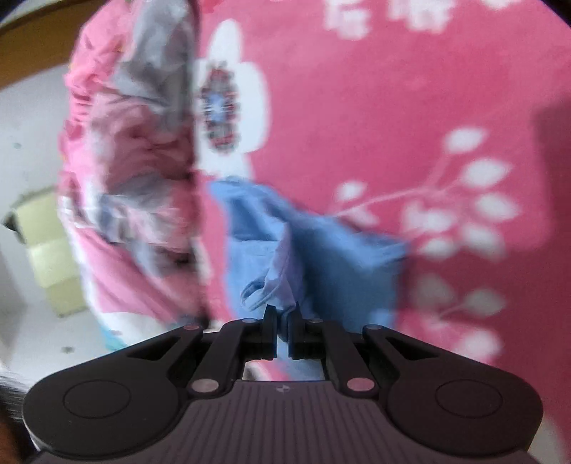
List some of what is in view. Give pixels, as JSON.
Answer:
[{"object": "yellowish box", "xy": [46, 250]}, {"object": "blue shirt", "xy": [278, 256]}]

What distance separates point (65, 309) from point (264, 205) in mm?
2291

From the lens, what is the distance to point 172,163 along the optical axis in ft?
1.468

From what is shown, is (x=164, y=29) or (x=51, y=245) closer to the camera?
(x=164, y=29)

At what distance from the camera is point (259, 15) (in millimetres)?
177

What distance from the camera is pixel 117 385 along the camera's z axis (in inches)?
2.07

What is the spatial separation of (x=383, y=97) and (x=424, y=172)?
0.156 ft

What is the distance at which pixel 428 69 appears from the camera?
9.5 centimetres

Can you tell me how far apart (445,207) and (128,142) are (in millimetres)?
419

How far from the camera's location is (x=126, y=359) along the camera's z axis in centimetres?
6.4

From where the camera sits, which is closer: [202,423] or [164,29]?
[202,423]

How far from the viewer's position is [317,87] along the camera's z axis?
0.534 ft

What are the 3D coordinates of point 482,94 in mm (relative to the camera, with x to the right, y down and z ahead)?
(86, -66, 78)

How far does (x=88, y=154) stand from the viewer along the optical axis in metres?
0.329

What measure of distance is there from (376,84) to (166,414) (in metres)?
0.169

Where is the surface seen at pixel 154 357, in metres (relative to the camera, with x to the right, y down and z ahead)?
(-0.041, 0.035, 0.074)

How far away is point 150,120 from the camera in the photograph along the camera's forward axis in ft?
1.158

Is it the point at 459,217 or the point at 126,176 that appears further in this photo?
the point at 126,176
